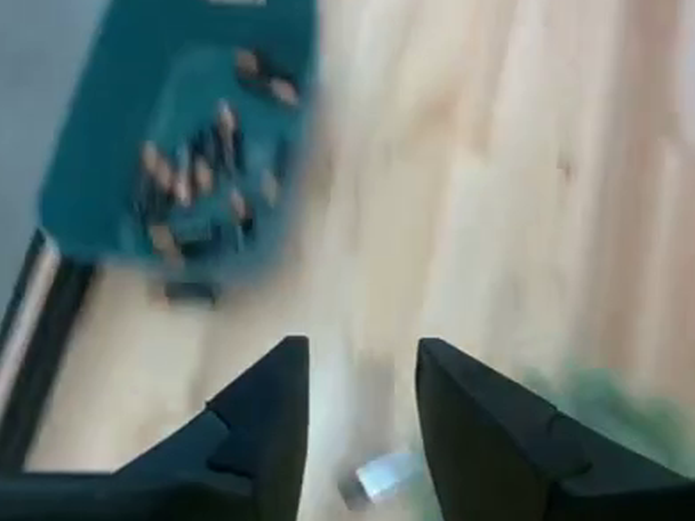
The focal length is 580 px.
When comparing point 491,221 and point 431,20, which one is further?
point 431,20

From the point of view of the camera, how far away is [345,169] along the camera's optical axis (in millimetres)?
402

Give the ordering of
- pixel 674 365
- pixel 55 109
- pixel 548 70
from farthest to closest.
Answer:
1. pixel 55 109
2. pixel 548 70
3. pixel 674 365

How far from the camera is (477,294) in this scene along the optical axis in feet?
1.196

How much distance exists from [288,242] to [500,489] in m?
0.327

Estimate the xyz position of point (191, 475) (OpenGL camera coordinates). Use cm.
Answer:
(-1.6, -2.2, -5.7)

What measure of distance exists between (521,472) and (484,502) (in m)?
0.014

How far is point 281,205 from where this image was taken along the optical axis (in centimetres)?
36.0

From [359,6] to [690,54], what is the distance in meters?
0.231

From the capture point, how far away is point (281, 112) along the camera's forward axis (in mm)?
415

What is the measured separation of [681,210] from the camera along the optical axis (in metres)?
0.367

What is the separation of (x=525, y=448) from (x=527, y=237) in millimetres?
323

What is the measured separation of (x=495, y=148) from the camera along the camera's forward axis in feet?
1.291

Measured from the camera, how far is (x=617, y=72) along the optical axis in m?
0.400

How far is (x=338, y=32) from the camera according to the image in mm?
436

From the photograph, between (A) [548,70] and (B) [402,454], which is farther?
(A) [548,70]

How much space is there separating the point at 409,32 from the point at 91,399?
0.343 m

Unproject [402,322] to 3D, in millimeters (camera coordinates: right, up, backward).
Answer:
(34, -39, -365)

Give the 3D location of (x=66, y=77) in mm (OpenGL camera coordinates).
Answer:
(-765, 498, -1521)

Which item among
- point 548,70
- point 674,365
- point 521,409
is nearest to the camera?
point 521,409

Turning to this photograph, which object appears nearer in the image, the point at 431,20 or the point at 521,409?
the point at 521,409

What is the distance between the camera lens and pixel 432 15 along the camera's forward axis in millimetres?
431

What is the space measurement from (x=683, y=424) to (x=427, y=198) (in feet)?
0.651
